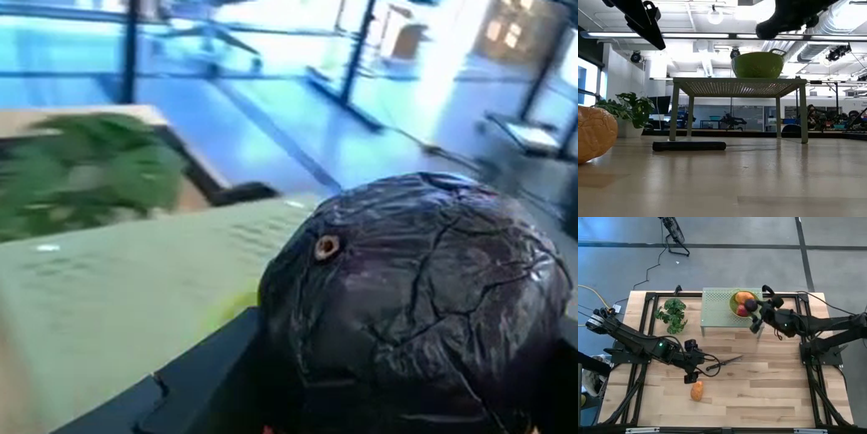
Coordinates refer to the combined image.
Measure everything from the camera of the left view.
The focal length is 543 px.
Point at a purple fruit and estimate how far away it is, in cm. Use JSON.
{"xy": [412, 341], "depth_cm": 7.9}
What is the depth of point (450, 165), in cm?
325.0
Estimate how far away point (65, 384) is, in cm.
23.5
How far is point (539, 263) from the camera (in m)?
0.088
